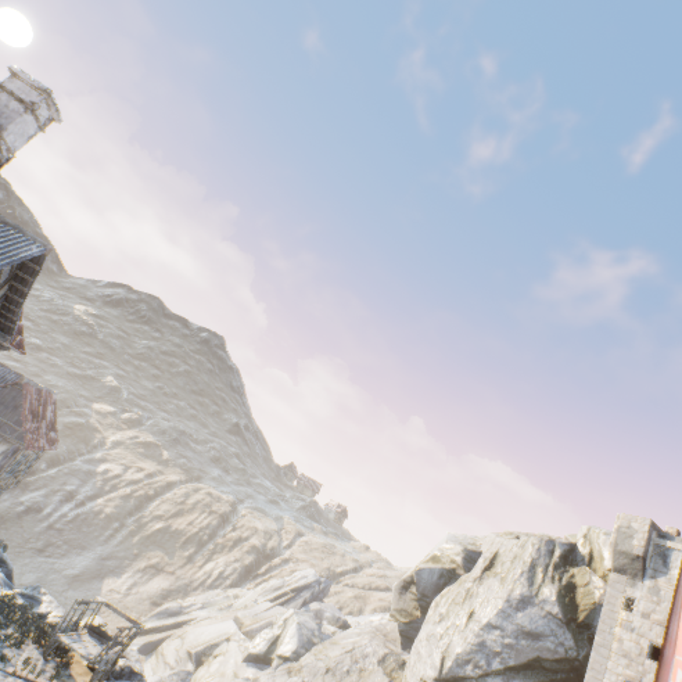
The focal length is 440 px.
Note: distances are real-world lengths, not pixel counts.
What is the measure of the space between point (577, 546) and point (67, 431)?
6130cm

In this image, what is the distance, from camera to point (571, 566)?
25.8 metres

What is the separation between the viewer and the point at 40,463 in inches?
2058

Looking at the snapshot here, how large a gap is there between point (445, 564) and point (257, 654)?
15843mm

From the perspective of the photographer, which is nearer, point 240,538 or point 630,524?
point 630,524

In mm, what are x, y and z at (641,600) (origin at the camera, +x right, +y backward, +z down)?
(14135, -19730, 12242)

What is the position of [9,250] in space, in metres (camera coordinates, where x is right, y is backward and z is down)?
(-9.76, -13.78, -2.64)

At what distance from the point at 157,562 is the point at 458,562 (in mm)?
33693

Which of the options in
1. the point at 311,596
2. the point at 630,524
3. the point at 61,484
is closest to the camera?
the point at 630,524

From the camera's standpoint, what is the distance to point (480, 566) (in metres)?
29.7

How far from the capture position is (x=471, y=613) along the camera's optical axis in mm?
26017

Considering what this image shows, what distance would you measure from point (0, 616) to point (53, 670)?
9.32ft

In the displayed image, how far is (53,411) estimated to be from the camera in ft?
103

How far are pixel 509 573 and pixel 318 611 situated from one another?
66.1ft

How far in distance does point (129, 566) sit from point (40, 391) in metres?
27.1

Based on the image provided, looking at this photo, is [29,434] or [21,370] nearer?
[29,434]

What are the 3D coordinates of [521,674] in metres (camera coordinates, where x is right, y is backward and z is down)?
(9.63, -22.48, 17.68)

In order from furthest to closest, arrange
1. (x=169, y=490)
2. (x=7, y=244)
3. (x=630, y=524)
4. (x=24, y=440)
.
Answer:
(x=169, y=490) > (x=24, y=440) > (x=630, y=524) > (x=7, y=244)

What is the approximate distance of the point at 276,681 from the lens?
1207 inches

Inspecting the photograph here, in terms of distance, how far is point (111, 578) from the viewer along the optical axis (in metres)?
44.0

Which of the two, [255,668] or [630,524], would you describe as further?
[255,668]

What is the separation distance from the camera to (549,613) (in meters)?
23.3

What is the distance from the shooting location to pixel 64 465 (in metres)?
55.4
